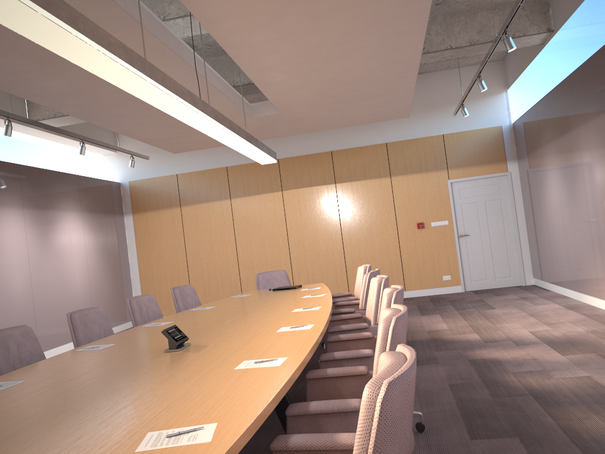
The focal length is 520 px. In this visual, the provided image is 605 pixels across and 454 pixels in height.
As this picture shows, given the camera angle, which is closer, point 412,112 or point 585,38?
point 585,38

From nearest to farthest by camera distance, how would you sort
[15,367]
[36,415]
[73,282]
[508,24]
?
[36,415] → [15,367] → [508,24] → [73,282]

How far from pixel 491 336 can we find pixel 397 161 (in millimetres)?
4946

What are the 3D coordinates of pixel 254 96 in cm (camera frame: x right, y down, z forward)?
(-94, -255, 1027)

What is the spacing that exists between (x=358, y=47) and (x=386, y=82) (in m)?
1.37

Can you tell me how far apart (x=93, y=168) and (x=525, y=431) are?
32.0 feet

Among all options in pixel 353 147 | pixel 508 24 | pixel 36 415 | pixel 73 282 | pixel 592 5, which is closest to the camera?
pixel 36 415

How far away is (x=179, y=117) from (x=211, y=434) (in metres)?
2.93

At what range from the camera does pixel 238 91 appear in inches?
319

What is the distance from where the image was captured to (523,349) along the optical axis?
17.0 feet

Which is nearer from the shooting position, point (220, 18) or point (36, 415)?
point (36, 415)

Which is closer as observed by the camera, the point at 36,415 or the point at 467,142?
the point at 36,415

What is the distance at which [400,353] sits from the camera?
163 centimetres

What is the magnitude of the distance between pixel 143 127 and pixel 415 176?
533 centimetres

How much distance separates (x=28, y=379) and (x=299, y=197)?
787 cm

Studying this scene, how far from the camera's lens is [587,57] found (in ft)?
20.2

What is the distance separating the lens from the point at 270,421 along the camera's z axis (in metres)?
3.98

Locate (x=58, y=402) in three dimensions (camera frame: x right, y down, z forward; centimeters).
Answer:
(-108, 77, 231)

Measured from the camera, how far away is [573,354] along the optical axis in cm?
477

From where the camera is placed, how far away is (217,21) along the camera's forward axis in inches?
160

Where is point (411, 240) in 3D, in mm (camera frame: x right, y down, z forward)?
(2109, 269, 10138)

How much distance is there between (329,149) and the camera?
34.2 ft

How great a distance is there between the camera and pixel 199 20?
4.00m
